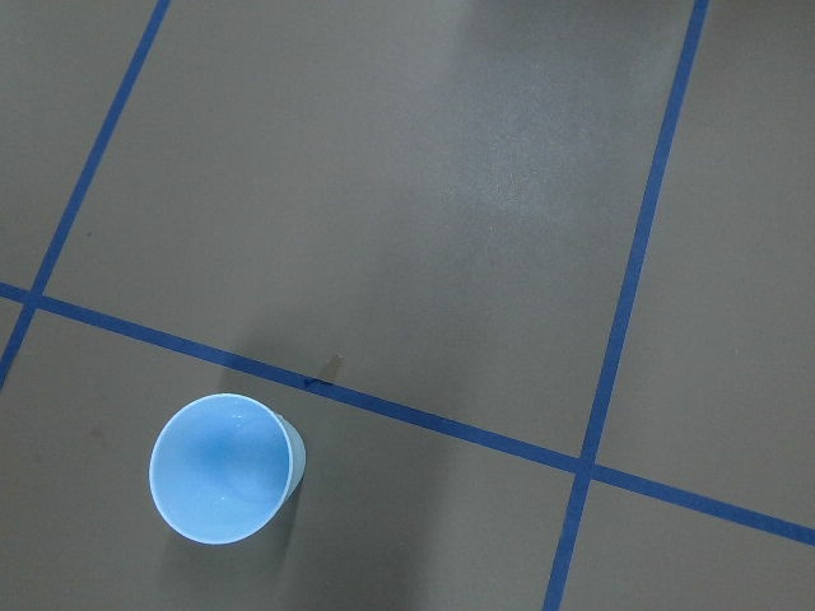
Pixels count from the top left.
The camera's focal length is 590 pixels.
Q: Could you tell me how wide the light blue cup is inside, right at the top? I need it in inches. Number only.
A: 2.8
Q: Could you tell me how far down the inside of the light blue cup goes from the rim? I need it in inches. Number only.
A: 3.1
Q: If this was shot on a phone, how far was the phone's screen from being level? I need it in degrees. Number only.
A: 11
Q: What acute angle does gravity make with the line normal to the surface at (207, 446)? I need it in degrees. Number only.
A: 84
